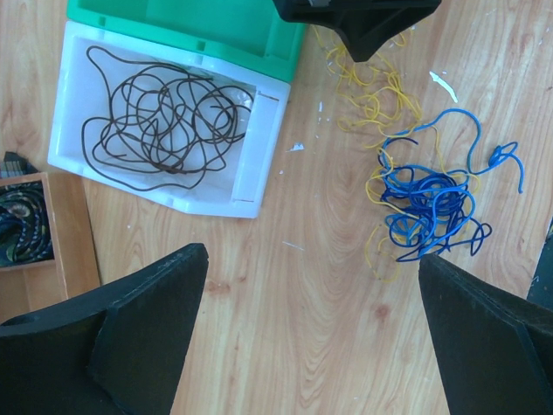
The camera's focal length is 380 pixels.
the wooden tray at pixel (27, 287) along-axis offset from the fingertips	4.5 in.
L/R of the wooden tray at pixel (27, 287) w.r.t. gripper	Left.
